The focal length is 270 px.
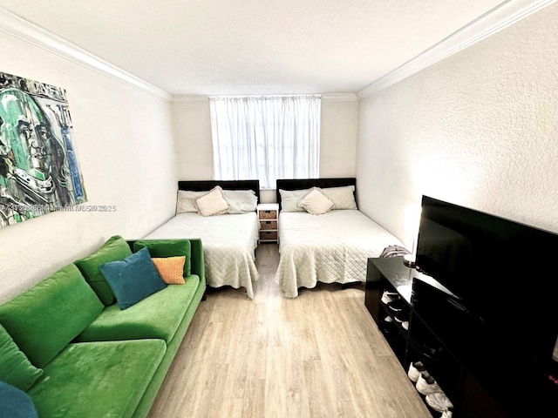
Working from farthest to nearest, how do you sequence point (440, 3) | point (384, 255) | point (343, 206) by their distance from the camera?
point (343, 206) > point (384, 255) > point (440, 3)

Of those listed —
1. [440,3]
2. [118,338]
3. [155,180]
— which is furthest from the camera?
[155,180]

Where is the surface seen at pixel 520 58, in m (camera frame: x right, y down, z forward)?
(1.38, -0.86, 1.52)

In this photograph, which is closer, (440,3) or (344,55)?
(440,3)

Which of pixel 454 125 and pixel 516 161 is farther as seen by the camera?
pixel 454 125

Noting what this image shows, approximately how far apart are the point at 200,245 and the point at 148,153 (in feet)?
5.48

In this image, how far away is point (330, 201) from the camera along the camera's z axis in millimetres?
4289

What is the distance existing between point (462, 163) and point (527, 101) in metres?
0.60

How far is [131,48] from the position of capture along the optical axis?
214 centimetres

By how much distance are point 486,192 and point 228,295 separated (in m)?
2.57

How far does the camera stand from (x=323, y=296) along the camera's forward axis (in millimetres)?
2965

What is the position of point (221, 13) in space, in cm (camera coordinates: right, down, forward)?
(-34, -117, 159)

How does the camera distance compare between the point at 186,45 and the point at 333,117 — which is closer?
the point at 186,45

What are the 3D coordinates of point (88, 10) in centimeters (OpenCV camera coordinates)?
(-109, -114, 153)

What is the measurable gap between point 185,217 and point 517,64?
12.9ft

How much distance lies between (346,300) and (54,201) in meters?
2.76

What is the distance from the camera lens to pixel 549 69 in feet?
4.49

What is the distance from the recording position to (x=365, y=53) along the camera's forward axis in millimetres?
2322

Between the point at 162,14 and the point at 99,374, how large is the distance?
2090 mm

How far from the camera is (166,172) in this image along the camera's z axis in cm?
407

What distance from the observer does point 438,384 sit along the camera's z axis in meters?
1.60

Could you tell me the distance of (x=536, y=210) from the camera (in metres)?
1.46

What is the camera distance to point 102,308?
201 cm
